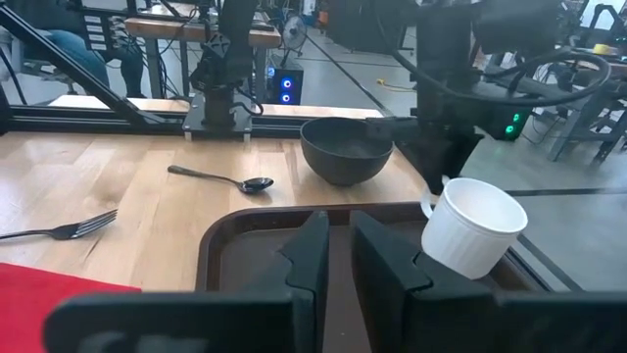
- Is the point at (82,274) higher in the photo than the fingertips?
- No.
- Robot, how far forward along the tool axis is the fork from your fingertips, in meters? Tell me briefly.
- Close to 0.212 m.
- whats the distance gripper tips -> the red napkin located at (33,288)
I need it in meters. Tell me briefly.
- About 0.329 m from the red napkin.
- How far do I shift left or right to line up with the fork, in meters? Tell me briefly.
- Estimate: 0.287 m left.
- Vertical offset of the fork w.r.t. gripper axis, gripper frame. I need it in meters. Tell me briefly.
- Approximately 0.129 m down.
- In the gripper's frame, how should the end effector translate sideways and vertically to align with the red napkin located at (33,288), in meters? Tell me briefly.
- Move the gripper 0.265 m left and 0.142 m down.
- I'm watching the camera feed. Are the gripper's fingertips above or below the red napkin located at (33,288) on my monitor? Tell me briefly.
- The gripper's fingertips appear above the red napkin located at (33,288) in the image.
